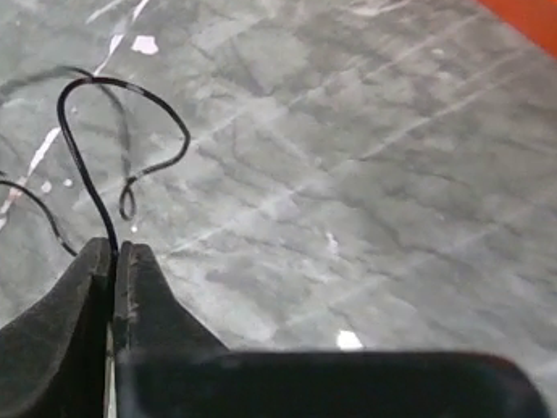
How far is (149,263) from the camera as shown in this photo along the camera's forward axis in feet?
0.418

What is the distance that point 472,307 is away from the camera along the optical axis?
0.686 feet

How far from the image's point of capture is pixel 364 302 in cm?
21.5

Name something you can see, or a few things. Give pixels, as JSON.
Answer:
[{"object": "black cable", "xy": [83, 154]}]

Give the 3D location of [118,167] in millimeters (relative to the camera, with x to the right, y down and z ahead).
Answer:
(-53, -14, 228)

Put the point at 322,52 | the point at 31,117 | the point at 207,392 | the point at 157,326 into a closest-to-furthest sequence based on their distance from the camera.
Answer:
the point at 207,392
the point at 157,326
the point at 322,52
the point at 31,117

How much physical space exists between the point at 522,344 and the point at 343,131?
7.6cm

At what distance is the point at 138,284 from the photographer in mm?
114

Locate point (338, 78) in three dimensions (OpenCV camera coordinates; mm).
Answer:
(17, -39, 211)

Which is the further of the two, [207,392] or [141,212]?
[141,212]

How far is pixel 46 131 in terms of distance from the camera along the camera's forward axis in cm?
23.3

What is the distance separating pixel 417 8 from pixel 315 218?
0.218ft

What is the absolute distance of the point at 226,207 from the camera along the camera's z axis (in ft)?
0.728

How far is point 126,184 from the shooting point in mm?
228

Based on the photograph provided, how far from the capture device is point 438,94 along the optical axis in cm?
20.6

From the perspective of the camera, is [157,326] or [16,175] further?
[16,175]

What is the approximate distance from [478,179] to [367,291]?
44 mm

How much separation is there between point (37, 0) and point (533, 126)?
0.526 ft
